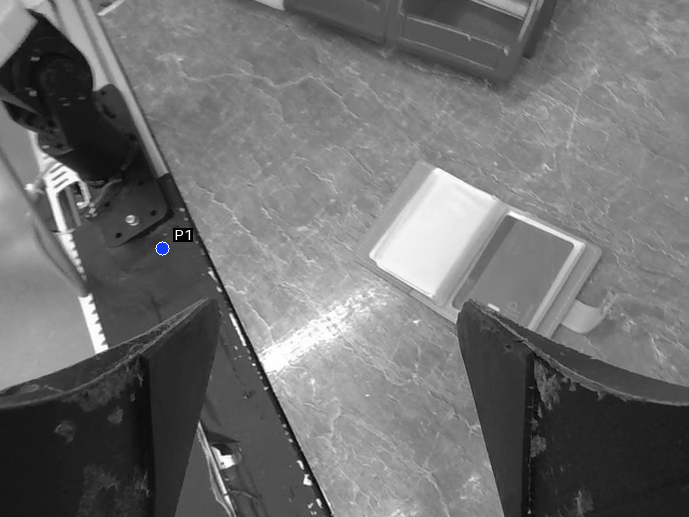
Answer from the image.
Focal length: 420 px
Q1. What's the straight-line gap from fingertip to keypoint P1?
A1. 29.8 cm.

